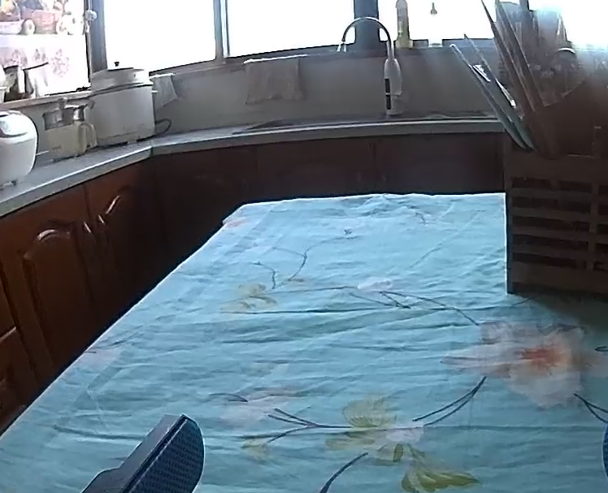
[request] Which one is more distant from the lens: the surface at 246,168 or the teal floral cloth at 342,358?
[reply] the surface at 246,168
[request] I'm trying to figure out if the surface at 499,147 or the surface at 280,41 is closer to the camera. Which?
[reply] the surface at 499,147
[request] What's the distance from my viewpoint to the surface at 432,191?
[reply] 4.6ft
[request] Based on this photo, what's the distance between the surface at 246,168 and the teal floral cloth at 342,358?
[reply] 4.1ft
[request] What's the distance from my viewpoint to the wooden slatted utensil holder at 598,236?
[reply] 1.1ft
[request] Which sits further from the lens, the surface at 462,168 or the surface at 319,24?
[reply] the surface at 319,24
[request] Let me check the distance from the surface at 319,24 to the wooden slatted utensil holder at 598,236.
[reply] 6.4ft
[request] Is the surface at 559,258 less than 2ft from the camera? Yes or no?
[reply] yes
